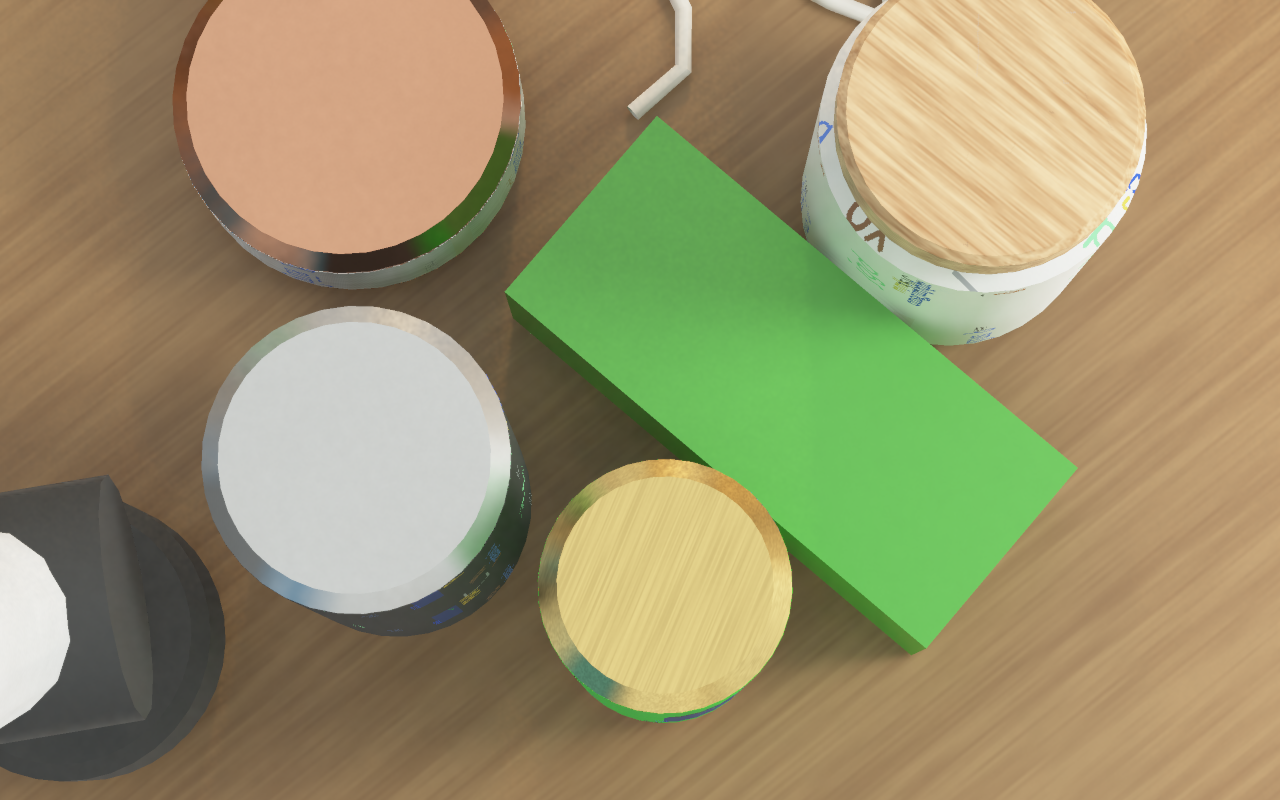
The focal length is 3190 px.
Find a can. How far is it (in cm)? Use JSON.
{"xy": [350, 131], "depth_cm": 77.3}
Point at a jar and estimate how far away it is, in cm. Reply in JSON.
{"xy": [973, 157], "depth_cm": 69.1}
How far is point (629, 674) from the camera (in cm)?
65.9
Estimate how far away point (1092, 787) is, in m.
0.789
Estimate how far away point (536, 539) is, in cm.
79.7
